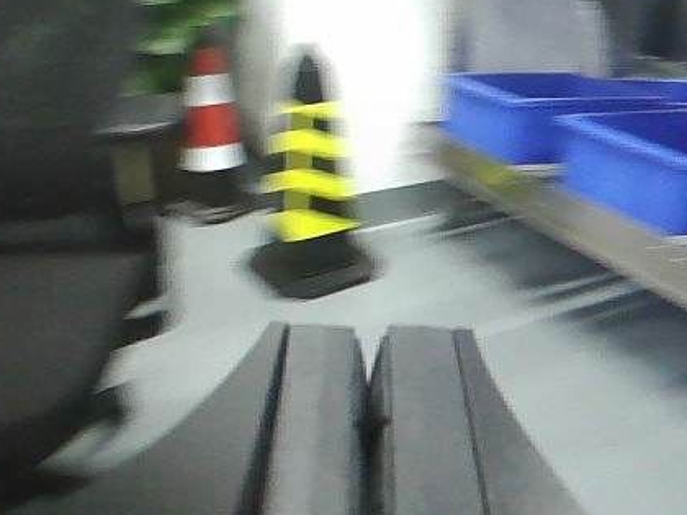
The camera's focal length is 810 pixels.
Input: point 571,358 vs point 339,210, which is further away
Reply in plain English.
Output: I'd go with point 339,210.
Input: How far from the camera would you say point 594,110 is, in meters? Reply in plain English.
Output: Somewhere near 1.99 metres.
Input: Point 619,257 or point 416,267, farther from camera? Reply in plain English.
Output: That's point 416,267.
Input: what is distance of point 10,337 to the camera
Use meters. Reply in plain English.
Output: Around 1.05 metres.
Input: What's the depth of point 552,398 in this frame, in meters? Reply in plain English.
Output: Around 1.64 metres.
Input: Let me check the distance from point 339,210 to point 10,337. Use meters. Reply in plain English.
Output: ~1.12 metres
